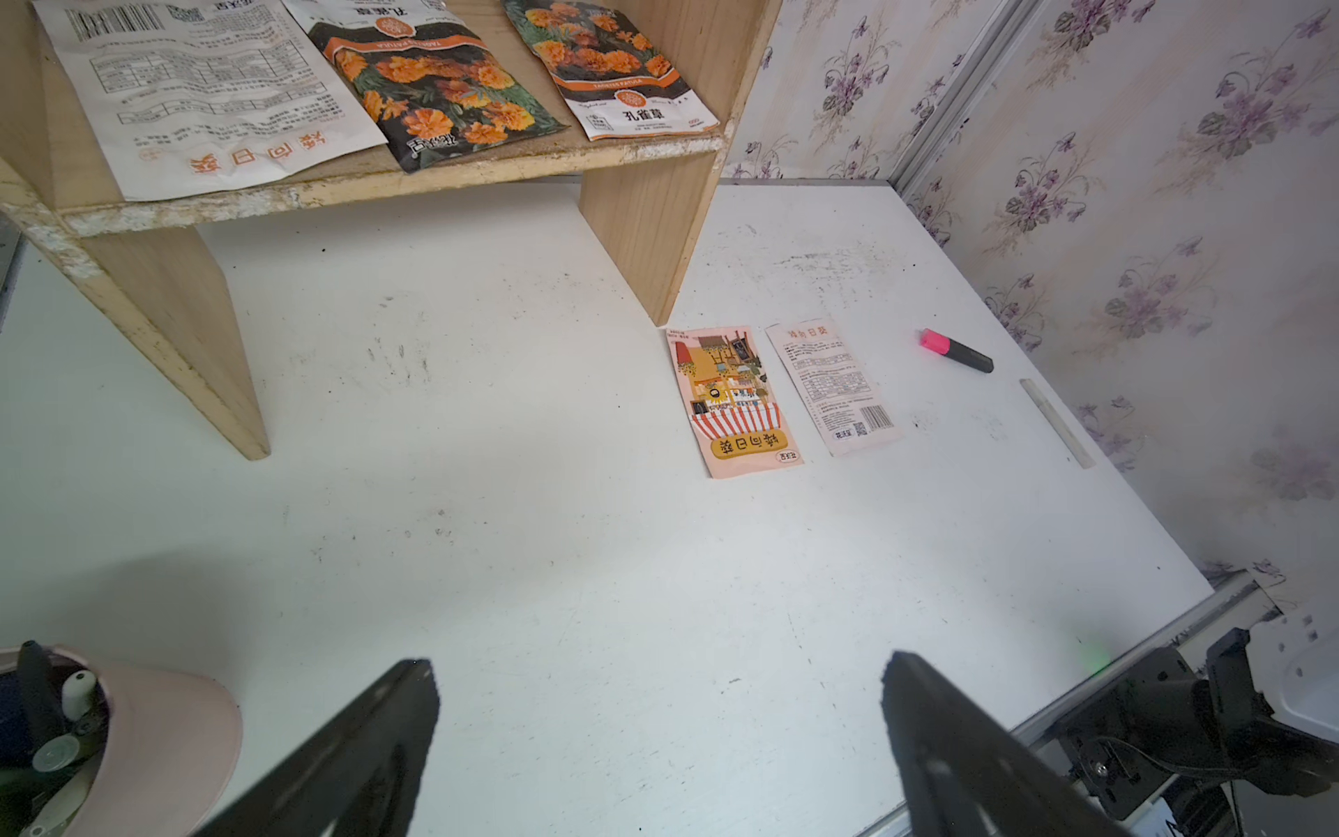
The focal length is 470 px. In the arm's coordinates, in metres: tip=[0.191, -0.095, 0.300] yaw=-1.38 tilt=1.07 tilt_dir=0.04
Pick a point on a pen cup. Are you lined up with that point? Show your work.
Pen cup: at (146, 740)
Spot straight below the gripper: (553, 723)
Error right in the image ~ -0.184 m
Error up in the image ~ -0.010 m
Image right, in the arm's axes = (cos(yaw), sin(yaw)) = (cos(-1.38), sin(-1.38)) = (0.190, -0.982)
Image up, in the arm's axes = (-sin(yaw), cos(yaw)) = (0.982, 0.190)
Move = error right * image right + error up * image up = -0.184 * (0.190, -0.982) + (-0.010) * (0.982, 0.190) = (-0.045, 0.179) m
Goal = tip + move = (0.191, -0.095) + (-0.045, 0.179) = (0.146, 0.084) m
Distance to move = sqrt((-0.045)**2 + 0.179**2) = 0.185 m
Lined up (within 0.02 m)? 0.185 >= 0.02, so no
